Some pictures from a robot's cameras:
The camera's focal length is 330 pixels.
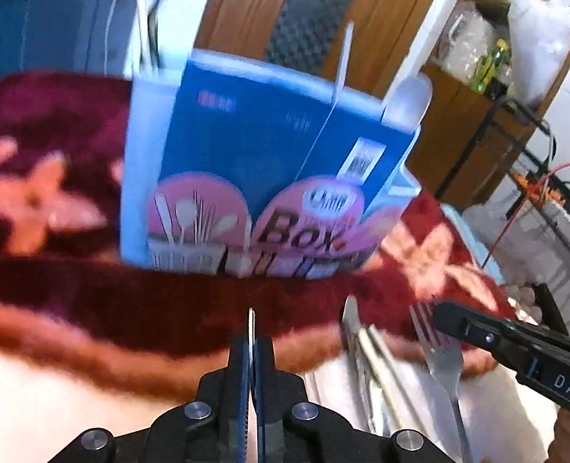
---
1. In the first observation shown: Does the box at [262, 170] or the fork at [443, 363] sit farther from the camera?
the fork
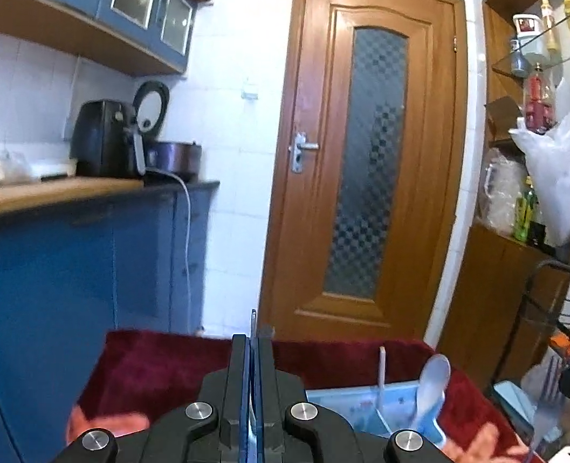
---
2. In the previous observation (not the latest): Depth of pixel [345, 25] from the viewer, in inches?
47.2 inches
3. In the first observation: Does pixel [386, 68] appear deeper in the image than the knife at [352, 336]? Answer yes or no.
yes
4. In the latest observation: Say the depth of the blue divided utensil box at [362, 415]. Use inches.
10.8 inches
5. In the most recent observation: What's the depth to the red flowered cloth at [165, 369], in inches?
16.2 inches
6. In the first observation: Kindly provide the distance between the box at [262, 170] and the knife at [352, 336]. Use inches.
4.4 inches
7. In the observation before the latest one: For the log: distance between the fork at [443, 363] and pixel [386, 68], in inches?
56.4 inches
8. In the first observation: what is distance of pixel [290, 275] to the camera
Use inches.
8.4 inches
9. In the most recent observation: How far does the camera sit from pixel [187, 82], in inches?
58.2 inches
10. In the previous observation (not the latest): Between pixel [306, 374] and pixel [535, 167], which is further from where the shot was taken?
pixel [535, 167]
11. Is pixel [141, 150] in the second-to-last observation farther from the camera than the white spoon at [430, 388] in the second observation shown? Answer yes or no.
no
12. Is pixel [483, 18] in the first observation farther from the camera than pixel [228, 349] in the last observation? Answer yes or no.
yes
